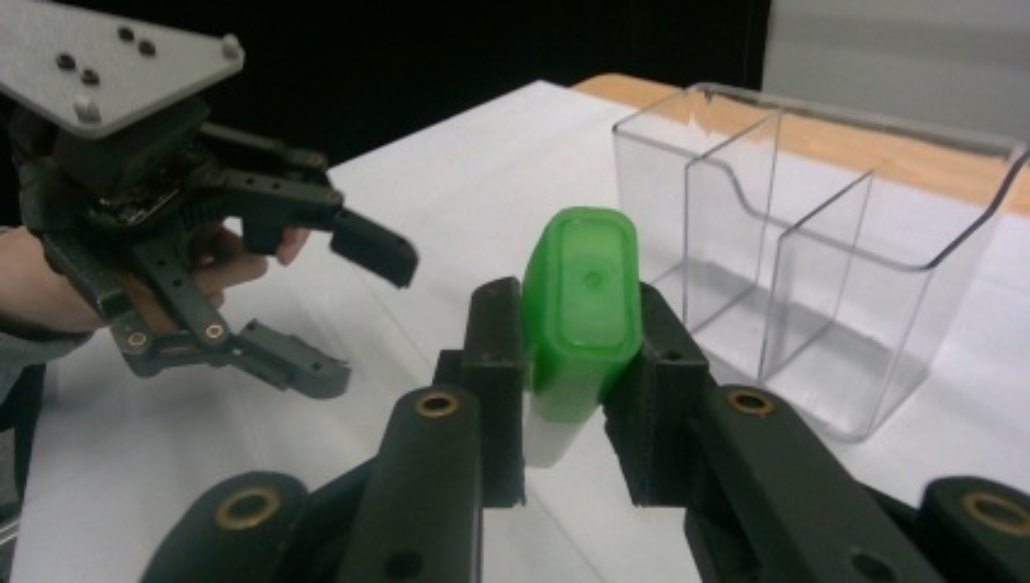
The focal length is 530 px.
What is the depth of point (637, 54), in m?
1.38
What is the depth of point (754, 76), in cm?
168.6
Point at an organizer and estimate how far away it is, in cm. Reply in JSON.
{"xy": [795, 234], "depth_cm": 17.3}
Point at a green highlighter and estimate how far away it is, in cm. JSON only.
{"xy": [581, 282], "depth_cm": 8.4}
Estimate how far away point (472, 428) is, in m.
0.07
